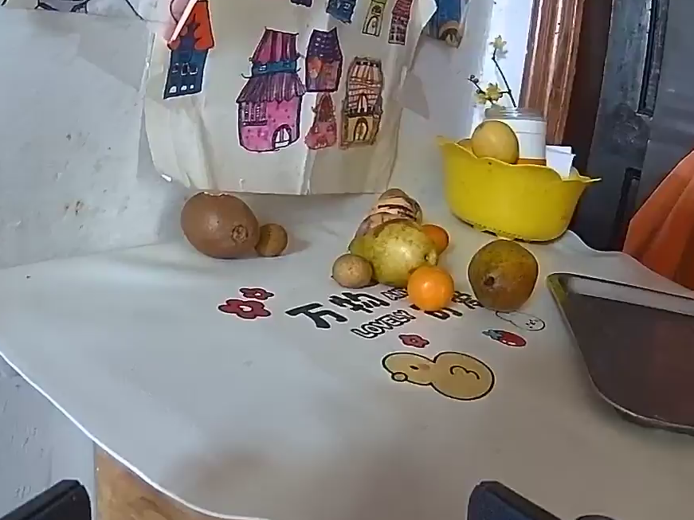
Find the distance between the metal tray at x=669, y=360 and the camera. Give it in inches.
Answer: Around 15.2 inches.
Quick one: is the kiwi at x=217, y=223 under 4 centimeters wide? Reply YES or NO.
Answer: NO.
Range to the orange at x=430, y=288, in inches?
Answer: Around 15.8 inches.
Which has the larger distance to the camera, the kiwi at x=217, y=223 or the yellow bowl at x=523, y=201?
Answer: The yellow bowl.
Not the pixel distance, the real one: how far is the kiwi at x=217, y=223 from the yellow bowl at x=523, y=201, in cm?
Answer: Around 40.3 centimeters.
